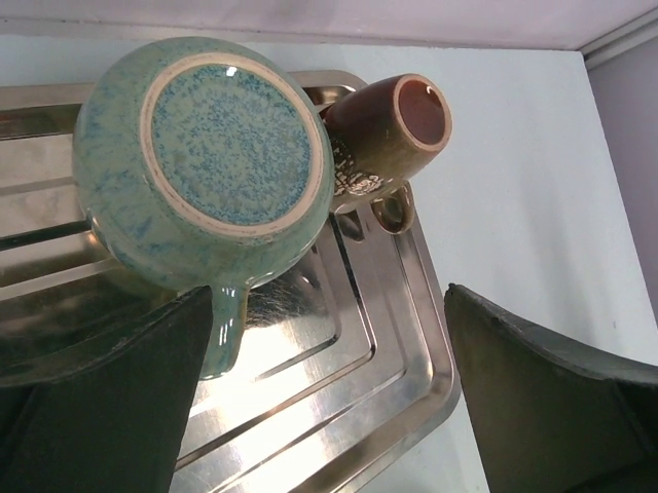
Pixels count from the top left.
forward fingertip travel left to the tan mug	3.5 inches
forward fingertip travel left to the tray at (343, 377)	0.7 inches
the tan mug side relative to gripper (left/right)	right
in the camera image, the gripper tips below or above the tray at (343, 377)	above
